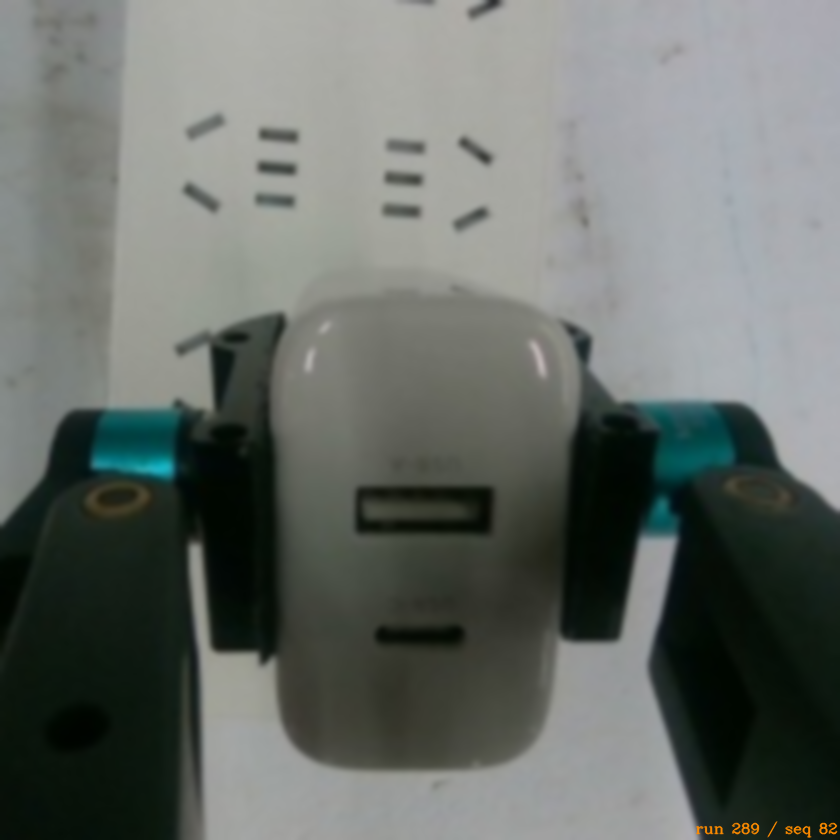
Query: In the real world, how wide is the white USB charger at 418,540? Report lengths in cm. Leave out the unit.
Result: 3.2
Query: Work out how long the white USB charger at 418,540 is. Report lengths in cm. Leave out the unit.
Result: 5.6
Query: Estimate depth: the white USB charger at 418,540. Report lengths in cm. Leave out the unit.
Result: 8.4
